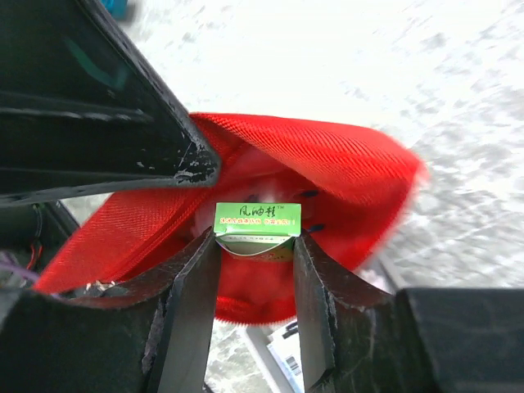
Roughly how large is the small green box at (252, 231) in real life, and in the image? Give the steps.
Physical span ≈ 3.4 cm
Endpoints: (214, 231), (299, 232)
Apparent span = √((299 - 214)² + (232 - 231)²) = 85 px
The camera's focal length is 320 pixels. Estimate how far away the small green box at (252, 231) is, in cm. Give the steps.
Depth = focal length · physical span / apparent span = 320 · 3.4 / 85 = 12.8 cm
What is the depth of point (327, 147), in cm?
11.3
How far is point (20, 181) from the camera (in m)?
0.088
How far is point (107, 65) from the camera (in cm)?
9.2
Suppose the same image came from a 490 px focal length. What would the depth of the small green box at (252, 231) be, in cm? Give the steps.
Depth = focal length · physical span / apparent span = 490 · 3.4 / 85 = 19.6 cm
